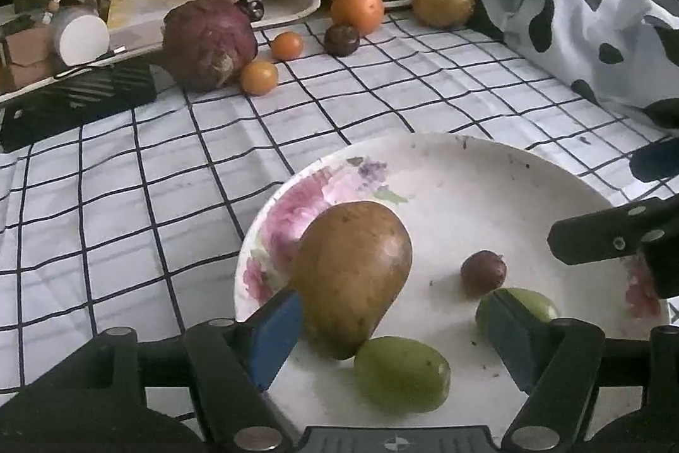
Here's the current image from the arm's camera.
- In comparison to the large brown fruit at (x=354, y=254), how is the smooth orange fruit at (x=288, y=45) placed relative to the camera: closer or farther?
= farther
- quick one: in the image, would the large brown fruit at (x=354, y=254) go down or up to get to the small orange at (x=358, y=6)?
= up
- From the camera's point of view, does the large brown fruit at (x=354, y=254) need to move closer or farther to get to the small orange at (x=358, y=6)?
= farther
